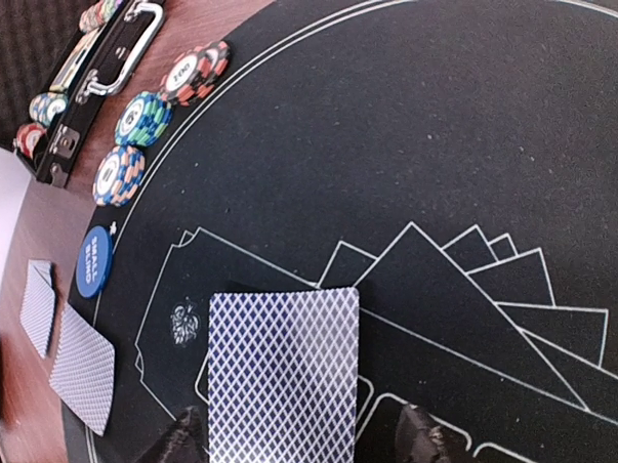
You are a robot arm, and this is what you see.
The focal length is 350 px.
Query: Is the blue round button right of the gripper or left of it?
Result: left
Query: Distance from the jaw tips to the blue round button along the approach axis? (Unit: centimetres) Just the number.
Result: 12.0
